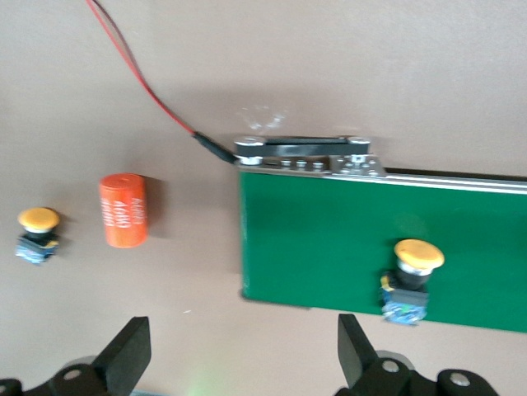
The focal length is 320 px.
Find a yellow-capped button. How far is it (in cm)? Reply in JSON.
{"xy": [417, 253], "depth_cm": 28.2}
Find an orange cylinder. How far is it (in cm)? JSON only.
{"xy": [123, 204], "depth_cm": 36.1}
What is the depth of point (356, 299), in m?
0.325
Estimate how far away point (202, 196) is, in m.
0.390
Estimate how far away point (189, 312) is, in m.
0.475
